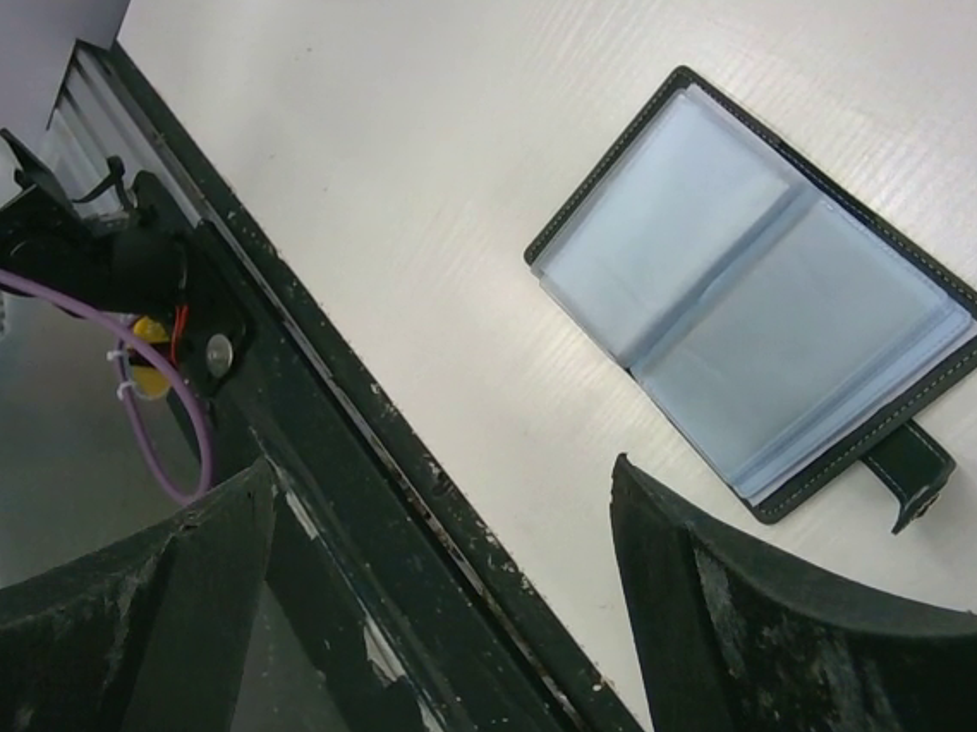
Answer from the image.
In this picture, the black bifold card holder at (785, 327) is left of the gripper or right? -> right
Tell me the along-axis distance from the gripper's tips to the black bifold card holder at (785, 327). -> 9.1 centimetres
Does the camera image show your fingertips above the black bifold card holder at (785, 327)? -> no
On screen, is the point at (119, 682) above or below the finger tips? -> below
